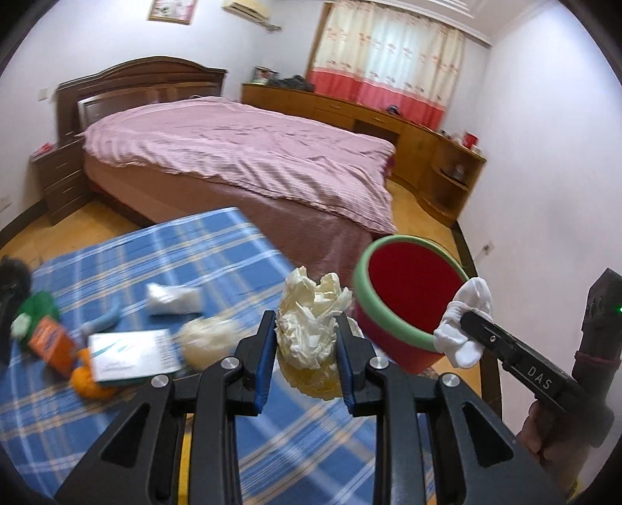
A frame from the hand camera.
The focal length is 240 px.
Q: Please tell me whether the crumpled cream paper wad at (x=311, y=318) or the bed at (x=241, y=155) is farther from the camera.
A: The bed.
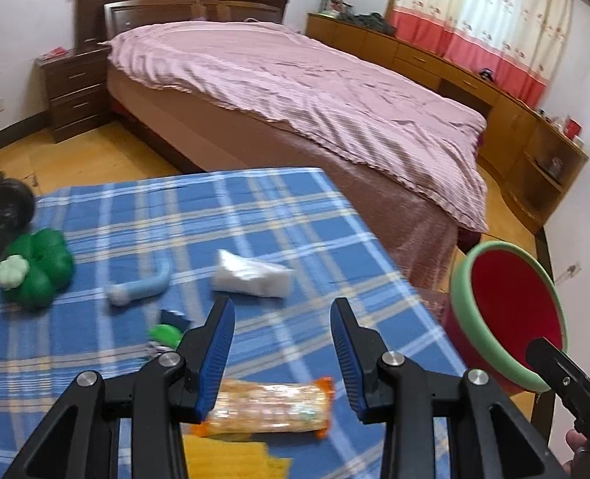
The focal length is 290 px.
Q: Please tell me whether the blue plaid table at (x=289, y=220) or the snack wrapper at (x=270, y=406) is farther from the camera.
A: The blue plaid table.
